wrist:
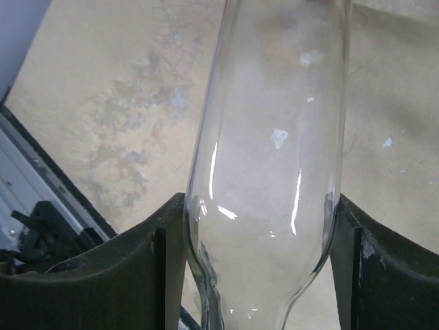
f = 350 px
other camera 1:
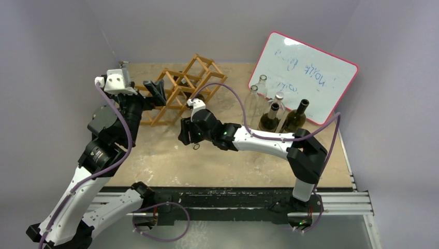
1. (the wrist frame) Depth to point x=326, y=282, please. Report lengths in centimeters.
26.1 cm
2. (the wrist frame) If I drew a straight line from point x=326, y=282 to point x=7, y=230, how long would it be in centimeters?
39.5 cm
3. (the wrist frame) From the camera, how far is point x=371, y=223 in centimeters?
10.3 cm
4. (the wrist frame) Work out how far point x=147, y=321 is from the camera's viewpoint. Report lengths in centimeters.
8.7 cm
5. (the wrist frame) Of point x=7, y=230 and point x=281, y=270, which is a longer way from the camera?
Point x=7, y=230
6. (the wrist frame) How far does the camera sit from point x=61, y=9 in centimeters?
43.4 cm
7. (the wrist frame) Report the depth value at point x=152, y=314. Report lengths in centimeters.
9.0 cm
